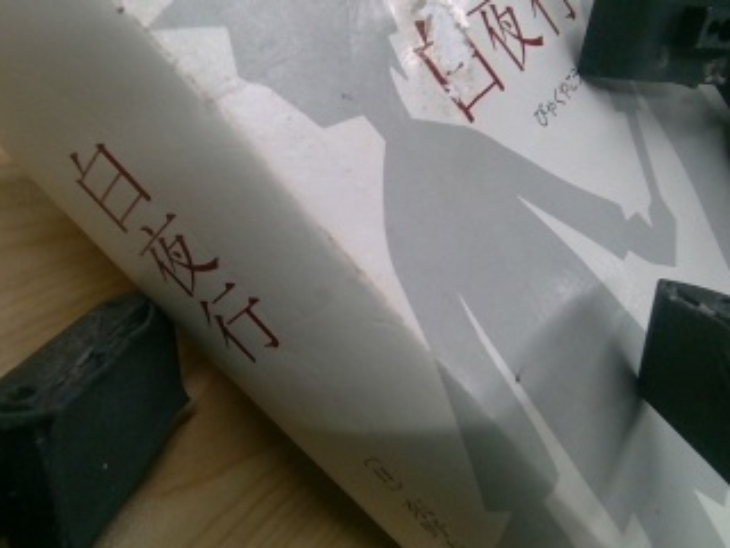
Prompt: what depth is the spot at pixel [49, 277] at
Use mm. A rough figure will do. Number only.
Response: 100

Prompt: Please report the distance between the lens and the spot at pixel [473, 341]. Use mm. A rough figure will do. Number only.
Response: 73

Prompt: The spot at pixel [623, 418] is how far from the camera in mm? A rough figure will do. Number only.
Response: 87

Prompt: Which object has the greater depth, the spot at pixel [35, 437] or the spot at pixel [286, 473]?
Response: spot at pixel [286, 473]

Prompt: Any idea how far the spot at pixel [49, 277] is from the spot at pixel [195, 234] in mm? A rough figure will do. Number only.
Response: 55

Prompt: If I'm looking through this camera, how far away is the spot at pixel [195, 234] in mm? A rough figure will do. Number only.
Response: 66

